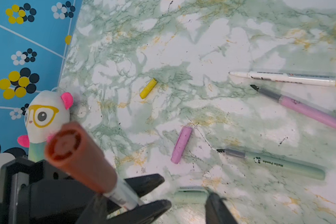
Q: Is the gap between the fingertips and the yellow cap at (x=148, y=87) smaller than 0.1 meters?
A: No.
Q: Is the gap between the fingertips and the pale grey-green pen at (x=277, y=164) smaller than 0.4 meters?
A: Yes.
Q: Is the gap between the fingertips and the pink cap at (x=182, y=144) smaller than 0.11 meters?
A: No.
